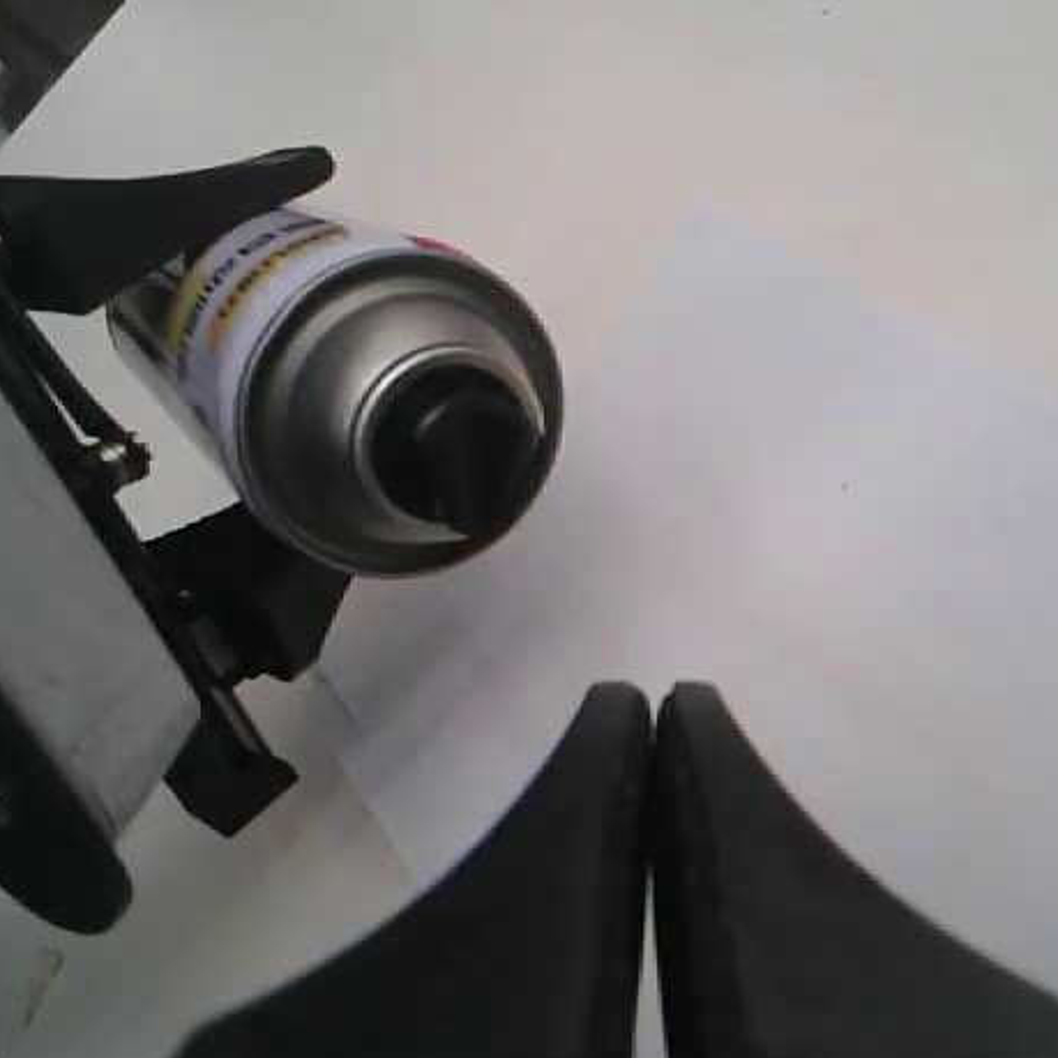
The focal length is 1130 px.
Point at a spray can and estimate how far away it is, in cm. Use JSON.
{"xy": [369, 381], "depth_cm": 20.0}
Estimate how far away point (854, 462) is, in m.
0.348
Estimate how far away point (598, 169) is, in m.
0.473
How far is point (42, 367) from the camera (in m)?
0.227
